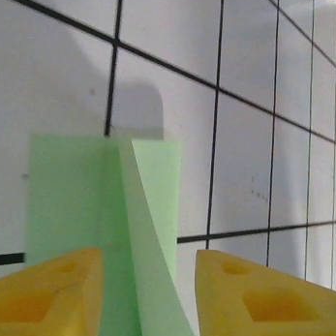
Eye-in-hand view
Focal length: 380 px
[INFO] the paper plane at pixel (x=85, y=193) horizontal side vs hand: left
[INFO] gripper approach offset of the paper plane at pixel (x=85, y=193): 7.3 centimetres
